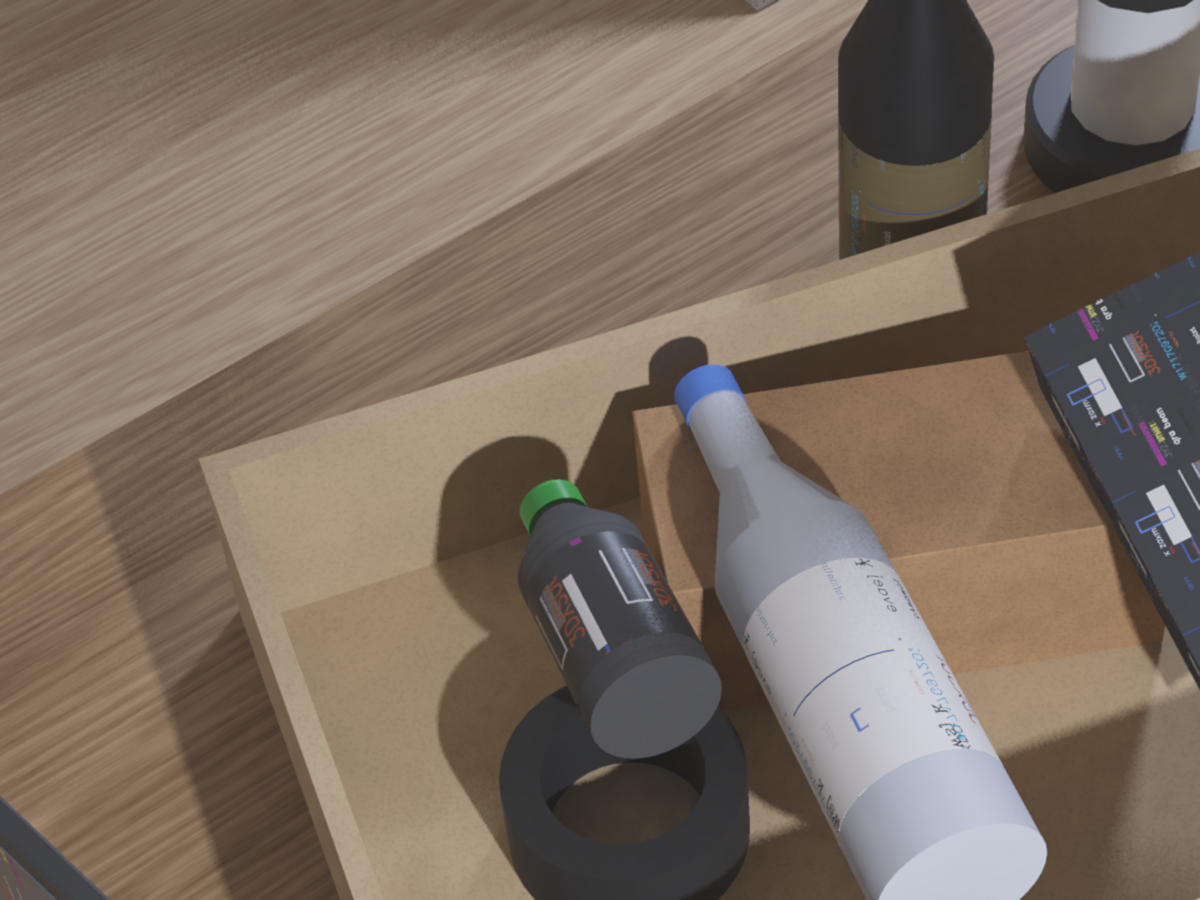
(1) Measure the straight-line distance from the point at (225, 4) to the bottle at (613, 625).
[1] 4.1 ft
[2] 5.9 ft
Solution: [2] 5.9 ft
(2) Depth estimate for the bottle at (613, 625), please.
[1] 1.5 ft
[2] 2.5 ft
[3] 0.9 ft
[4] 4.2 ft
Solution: [4] 4.2 ft
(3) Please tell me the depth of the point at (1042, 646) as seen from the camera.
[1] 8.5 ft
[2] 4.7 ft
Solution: [2] 4.7 ft
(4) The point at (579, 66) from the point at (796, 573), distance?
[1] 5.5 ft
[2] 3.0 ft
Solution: [1] 5.5 ft
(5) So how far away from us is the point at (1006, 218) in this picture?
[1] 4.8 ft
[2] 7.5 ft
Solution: [1] 4.8 ft
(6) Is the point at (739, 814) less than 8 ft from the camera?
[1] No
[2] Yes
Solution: [2] Yes
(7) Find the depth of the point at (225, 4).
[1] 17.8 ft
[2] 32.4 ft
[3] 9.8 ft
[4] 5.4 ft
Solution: [3] 9.8 ft
